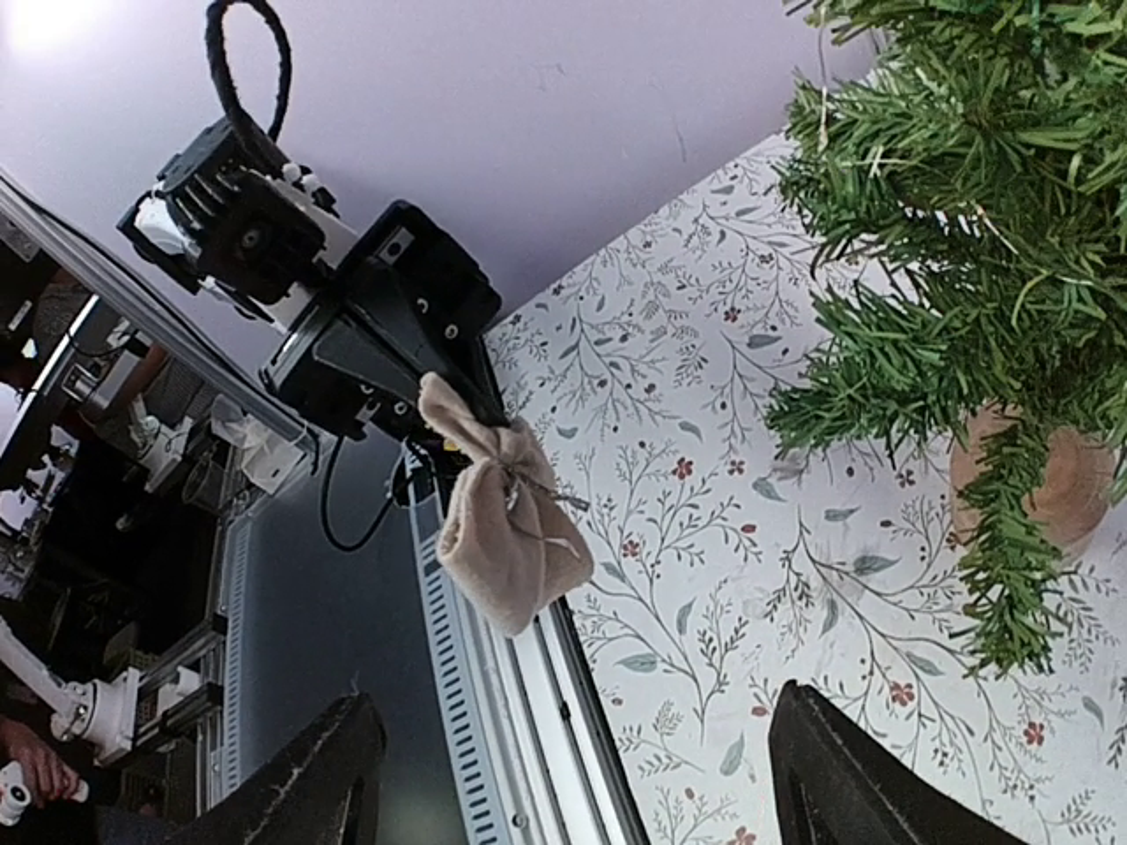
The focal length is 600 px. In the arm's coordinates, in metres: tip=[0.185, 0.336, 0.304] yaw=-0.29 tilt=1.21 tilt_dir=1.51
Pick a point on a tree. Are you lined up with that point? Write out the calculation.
Tree: at (1004, 317)
Where the gripper would land if lowered straight down: (834, 784)
Gap right in the image ≈ 0.126 m
Gap up in the image ≈ 0.107 m
Image right, in the arm's axes = (cos(yaw), sin(yaw)) = (cos(-0.29), sin(-0.29)) = (0.958, -0.286)
Image up, in the arm's axes = (-sin(yaw), cos(yaw)) = (0.286, 0.958)
Move = gap right * image right + gap up * image up = 0.126 * (0.958, -0.286) + 0.107 * (0.286, 0.958) = (0.151, 0.066) m
New position = tip + move = (0.185, 0.336) + (0.151, 0.066) = (0.336, 0.402) m
Length of the move = sqrt(0.151^2 + 0.066^2) = 0.165 m
Lined up (within 0.02 m)? 0.165 >= 0.02, so no
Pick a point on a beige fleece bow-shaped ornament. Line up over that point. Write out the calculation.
Beige fleece bow-shaped ornament: at (515, 553)
Where the gripper would land if lowered straight down: (834, 784)
Gap right in the image ≈ -0.045 m
Gap up in the image ≈ 0.066 m
Image right, in the arm's axes = (cos(yaw), sin(yaw)) = (cos(-0.29), sin(-0.29)) = (0.958, -0.286)
Image up, in the arm's axes = (-sin(yaw), cos(yaw)) = (0.286, 0.958)
Move = gap right * image right + gap up * image up = -0.045 * (0.958, -0.286) + 0.066 * (0.286, 0.958) = (-0.024, 0.076) m
New position = tip + move = (0.185, 0.336) + (-0.024, 0.076) = (0.161, 0.412) m
Length of the move = sqrt((-0.024)^2 + 0.076^2) = 0.080 m
Lined up to begin with (within 0.02 m)? 0.080 >= 0.02, so no
